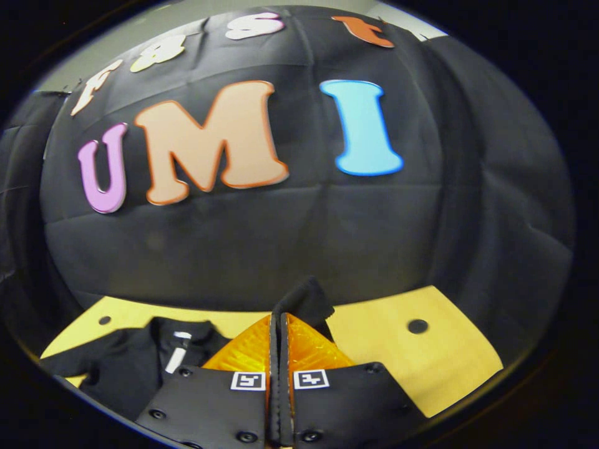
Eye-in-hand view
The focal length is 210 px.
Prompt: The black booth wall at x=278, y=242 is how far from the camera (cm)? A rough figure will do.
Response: 51cm

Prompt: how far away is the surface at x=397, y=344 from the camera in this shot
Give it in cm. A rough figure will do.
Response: 30cm

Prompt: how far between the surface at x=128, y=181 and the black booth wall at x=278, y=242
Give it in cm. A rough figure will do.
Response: 45cm

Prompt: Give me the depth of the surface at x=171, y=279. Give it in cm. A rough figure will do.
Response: 46cm

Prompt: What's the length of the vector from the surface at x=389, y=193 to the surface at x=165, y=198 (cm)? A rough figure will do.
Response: 58cm

